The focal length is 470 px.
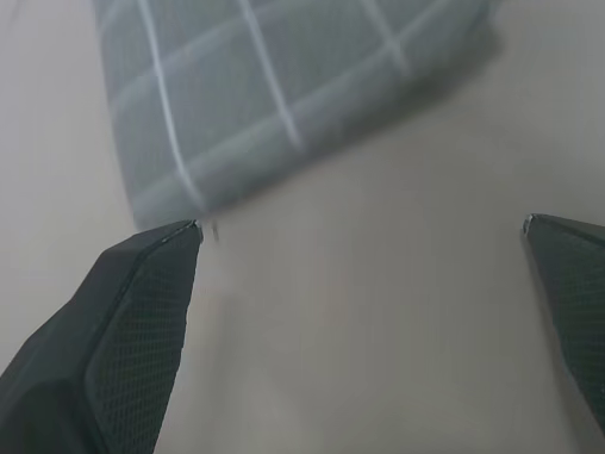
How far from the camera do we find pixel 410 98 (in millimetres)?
114

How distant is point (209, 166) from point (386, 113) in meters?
0.050

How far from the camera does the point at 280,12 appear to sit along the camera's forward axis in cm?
13.1

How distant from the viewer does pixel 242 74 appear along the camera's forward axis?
13.3 centimetres

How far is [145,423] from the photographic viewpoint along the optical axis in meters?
0.073

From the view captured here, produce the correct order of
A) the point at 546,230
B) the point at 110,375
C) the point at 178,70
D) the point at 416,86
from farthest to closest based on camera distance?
the point at 178,70 > the point at 416,86 > the point at 546,230 > the point at 110,375

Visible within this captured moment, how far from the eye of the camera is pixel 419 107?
0.112 m

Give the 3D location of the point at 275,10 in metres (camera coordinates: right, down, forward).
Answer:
(-0.008, -0.062, 0.133)

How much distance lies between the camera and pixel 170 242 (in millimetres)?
87

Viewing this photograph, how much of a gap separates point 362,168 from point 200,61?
0.212 feet

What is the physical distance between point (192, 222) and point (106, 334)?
0.135 feet

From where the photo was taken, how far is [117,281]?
0.227 feet

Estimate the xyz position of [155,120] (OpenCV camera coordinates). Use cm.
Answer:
(-4.5, -3.3, 14.6)

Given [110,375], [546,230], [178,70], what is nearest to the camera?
[110,375]

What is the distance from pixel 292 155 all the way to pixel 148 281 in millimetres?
59

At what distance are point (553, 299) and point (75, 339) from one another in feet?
0.265

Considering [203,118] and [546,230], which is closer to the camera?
[546,230]

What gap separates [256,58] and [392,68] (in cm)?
4.0

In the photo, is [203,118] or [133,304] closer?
[133,304]

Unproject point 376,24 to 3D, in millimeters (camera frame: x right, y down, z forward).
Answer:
(19, -51, 116)

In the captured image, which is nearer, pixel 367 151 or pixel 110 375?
pixel 110 375

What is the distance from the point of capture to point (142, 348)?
71mm

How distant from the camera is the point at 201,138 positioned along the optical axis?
134 mm
